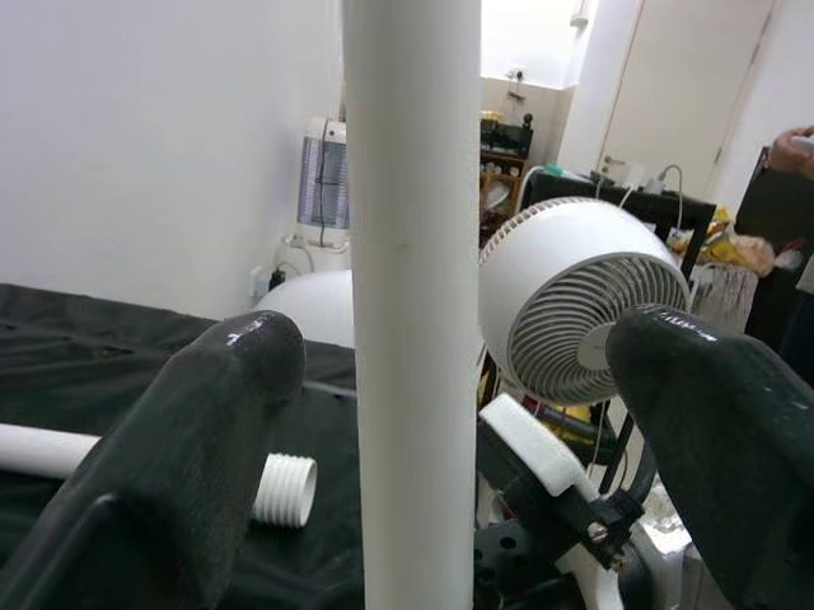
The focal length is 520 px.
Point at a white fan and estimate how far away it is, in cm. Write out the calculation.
Position in the image: (547, 305)
Endpoints: (506, 372), (633, 218)
Size in the image = sqrt((633 - 506)^2 + (372 - 218)^2) = 200 px
Actual size ≈ 25.3 cm
Depth = focal length * actual size / size in the image = 520 * 25.3 / 200 = 65.8 cm
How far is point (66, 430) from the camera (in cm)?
43.5
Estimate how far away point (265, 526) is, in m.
0.39
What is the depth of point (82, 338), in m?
0.58
